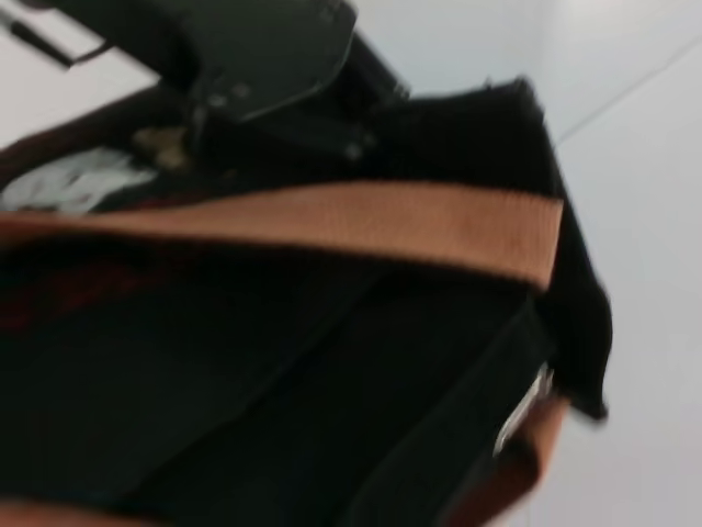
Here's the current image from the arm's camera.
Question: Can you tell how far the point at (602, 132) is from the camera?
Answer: 30.5 in

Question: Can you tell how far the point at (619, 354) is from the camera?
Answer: 25.3 in

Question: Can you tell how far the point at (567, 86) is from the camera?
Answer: 31.9 in

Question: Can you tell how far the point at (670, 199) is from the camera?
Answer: 28.5 in

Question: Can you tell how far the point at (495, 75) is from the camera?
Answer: 32.6 in

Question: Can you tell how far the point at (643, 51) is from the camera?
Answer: 32.8 in

